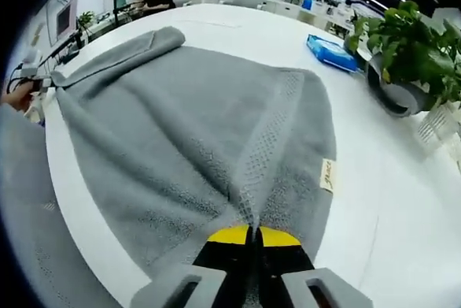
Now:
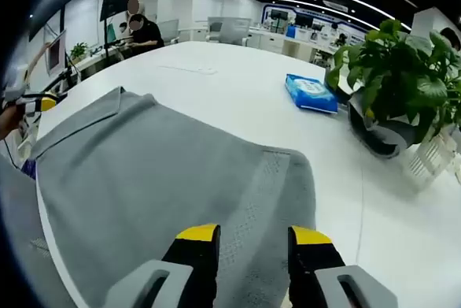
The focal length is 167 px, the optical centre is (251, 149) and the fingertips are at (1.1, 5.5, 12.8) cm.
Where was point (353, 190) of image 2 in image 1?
[369, 129]
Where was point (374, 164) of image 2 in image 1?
[388, 120]
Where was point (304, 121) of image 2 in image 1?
[327, 72]
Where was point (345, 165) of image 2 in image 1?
[362, 112]
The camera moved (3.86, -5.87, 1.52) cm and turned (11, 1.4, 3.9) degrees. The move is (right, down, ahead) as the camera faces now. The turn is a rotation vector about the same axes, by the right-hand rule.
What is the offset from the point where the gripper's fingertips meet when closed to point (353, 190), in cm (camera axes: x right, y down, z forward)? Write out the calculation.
In image 1: (369, 129)
Lens distortion: too large to triangulate
Depth: about 20.8 cm
Right of the camera: about 15.1 cm
Down from the camera: about 6.0 cm
From the fingertips = (right, down, depth) - fingertips = (15.1, 6.0, 20.8) - (1.1, 5.5, 12.8) = (14.0, 0.5, 8.0) cm
Between the fingers? no
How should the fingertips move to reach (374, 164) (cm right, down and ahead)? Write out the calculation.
In image 1: (388, 120)
Lens distortion: too large to triangulate
Depth: about 25.8 cm
Right of the camera: about 24.0 cm
Down from the camera: about 2.9 cm
From the fingertips = (right, down, depth) - fingertips = (24.0, 2.9, 25.8) - (1.1, 5.5, 12.8) = (22.9, -2.6, 13.0) cm
Between the fingers? no
